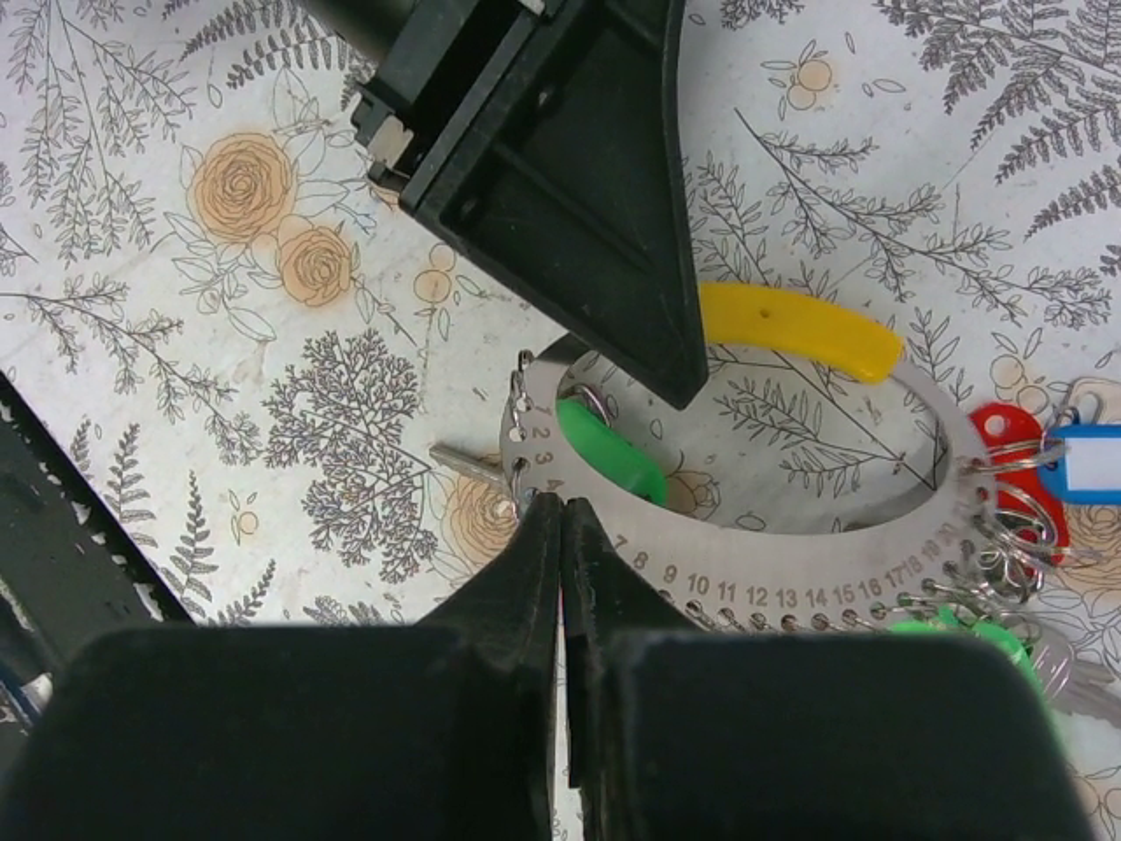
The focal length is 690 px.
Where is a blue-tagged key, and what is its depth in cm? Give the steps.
Pixel: (1083, 477)
Edges: (1078, 424), (1078, 503)
Apparent size = 503 - 424 = 79 px
Physical size ≈ 2.2 cm
Depth = focal length * physical size / apparent size = 690 * 2.2 / 79 = 19.2 cm
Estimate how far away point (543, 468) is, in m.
0.166
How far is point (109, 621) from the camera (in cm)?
23.7
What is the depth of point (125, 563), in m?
0.238
